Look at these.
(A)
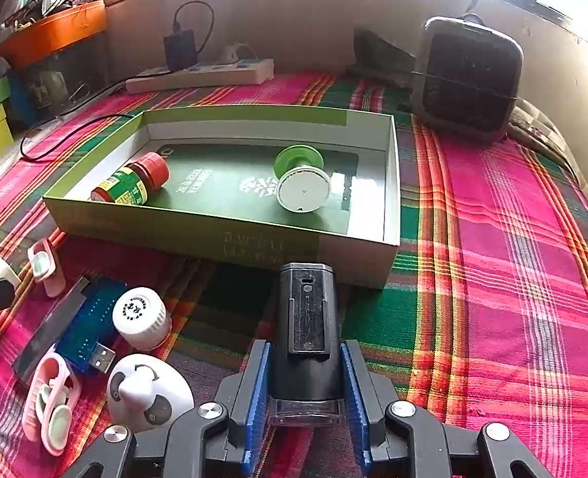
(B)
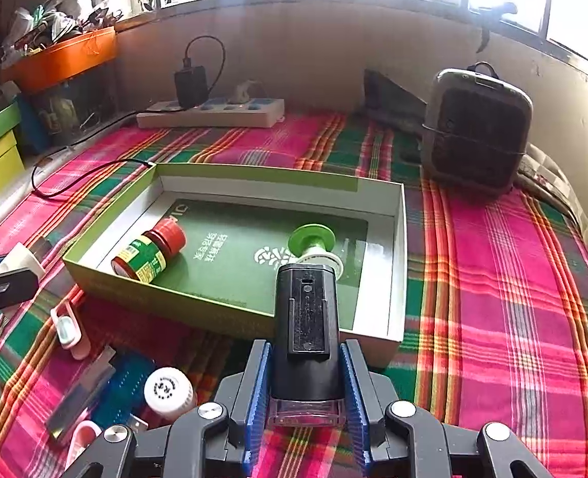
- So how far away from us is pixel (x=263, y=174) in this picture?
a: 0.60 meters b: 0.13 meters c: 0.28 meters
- c
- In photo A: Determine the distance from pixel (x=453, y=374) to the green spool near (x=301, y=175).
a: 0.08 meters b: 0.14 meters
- b
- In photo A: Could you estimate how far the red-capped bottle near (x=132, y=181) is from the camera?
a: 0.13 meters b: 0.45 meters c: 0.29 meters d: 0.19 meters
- d
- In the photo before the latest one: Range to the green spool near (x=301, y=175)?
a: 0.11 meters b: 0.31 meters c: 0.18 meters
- c
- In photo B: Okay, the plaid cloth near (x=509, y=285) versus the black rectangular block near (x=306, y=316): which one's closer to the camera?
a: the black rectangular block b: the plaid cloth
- a
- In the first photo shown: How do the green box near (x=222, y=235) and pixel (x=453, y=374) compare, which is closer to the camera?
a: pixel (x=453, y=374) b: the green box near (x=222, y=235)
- a
